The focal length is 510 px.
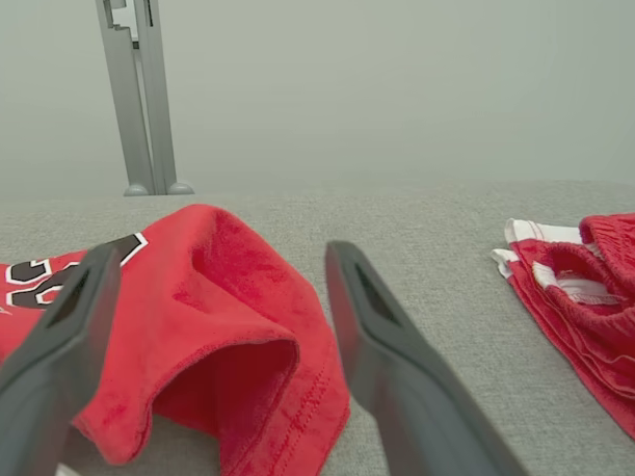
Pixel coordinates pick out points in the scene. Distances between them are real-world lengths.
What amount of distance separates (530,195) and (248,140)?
38.2cm

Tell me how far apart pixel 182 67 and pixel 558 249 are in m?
0.51

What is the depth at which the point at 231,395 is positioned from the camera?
212mm

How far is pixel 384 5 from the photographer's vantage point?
652 millimetres

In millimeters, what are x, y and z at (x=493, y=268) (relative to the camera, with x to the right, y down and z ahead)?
(110, 19, 361)

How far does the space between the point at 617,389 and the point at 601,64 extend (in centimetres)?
59.2

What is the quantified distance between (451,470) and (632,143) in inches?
33.44

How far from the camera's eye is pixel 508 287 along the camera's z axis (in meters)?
0.35

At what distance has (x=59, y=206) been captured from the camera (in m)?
0.42

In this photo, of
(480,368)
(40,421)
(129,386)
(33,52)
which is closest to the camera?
(40,421)

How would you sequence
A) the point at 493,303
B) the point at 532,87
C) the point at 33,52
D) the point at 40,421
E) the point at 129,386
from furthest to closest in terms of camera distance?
the point at 532,87
the point at 33,52
the point at 493,303
the point at 129,386
the point at 40,421

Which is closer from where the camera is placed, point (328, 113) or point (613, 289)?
point (613, 289)

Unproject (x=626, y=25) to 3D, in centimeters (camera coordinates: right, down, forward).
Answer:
(37.6, -26.4, 70.7)

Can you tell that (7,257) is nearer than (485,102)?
Yes

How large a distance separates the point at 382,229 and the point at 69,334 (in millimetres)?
335

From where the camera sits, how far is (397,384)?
80mm

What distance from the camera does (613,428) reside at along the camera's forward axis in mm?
262

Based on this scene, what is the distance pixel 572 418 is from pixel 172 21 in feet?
1.94

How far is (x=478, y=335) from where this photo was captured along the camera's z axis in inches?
12.01

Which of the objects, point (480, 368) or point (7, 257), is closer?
point (480, 368)

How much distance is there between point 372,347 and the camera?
0.09m

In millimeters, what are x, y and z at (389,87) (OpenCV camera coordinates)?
(93, -200, 708)

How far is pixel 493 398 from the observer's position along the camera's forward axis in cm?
26.8
